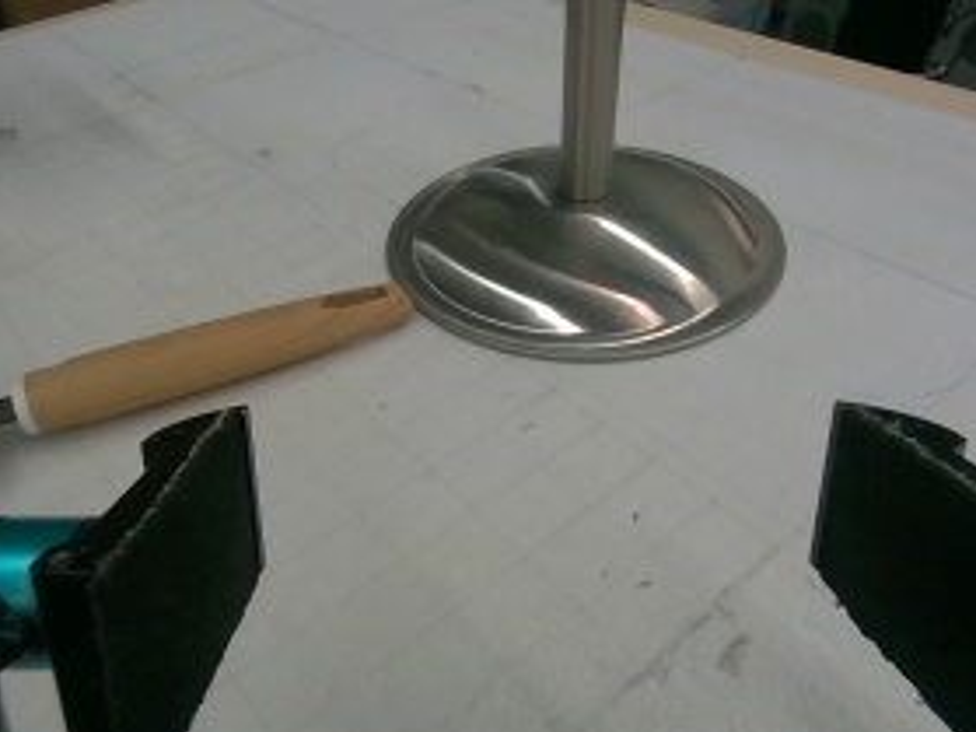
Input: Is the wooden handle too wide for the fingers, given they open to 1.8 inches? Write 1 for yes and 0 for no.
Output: 0
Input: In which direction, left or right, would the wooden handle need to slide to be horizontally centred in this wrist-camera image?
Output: right
